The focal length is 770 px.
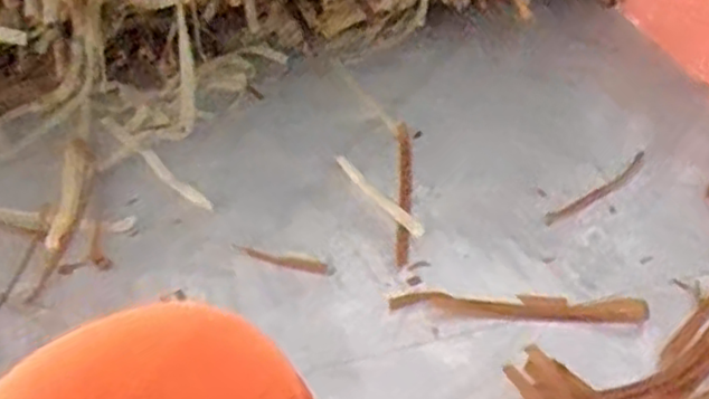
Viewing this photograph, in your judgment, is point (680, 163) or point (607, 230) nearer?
point (607, 230)

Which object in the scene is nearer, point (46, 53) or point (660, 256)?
point (660, 256)

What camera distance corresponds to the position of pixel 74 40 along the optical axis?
1.202m

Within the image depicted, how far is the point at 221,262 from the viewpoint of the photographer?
3.426ft

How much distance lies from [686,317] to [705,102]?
0.490 meters

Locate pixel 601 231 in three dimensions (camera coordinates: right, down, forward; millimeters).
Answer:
(350, 46, 1097)

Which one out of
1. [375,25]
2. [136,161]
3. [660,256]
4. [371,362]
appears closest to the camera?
[371,362]

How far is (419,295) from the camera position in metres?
0.999

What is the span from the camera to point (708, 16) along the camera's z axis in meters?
1.389

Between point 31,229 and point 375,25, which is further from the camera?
point 375,25

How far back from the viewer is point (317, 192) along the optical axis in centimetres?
112.6

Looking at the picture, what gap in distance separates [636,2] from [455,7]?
418mm

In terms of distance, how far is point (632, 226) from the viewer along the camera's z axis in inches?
43.71

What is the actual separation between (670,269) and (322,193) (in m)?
0.491

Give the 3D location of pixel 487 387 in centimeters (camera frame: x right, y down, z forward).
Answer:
(14.8, 21.0, 87.1)

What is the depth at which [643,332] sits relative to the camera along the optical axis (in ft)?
3.131

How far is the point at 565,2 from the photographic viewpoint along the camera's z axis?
156.6 cm

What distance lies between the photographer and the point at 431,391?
34.31 inches

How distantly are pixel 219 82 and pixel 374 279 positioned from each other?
493mm

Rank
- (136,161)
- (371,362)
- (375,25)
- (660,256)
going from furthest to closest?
(375,25) > (136,161) > (660,256) > (371,362)

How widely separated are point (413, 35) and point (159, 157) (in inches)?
21.01

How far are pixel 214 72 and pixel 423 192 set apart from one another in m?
0.438

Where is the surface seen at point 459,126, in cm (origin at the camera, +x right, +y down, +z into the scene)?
(16.9, -11.8, 124.3)
